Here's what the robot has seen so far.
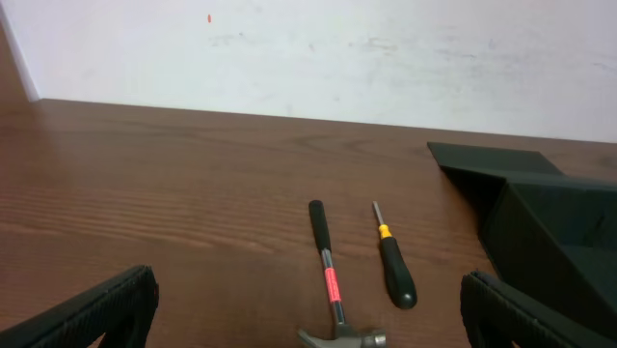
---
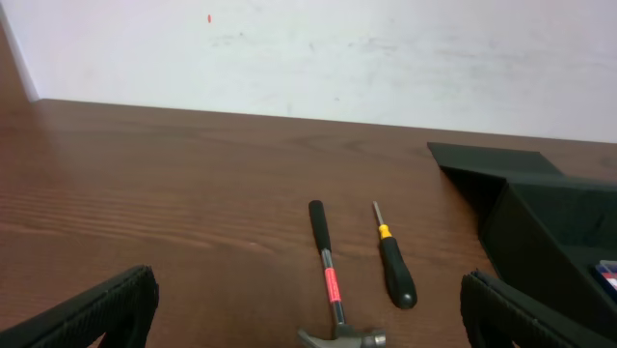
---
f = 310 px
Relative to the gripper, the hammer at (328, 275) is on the right.
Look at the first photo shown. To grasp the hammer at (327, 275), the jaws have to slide right.
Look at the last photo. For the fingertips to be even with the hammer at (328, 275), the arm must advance 14.3 centimeters.
